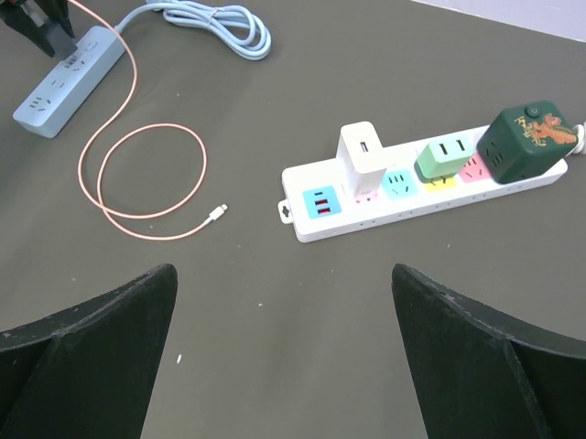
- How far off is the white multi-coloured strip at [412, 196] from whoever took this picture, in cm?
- 37.1 centimeters
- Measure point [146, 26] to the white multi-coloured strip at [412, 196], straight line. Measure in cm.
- 45.5 centimeters
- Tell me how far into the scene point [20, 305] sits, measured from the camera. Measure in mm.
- 357 millimeters
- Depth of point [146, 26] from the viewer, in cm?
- 52.2 centimeters
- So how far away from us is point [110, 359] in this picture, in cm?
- 9.4 centimeters
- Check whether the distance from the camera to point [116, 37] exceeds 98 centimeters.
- no
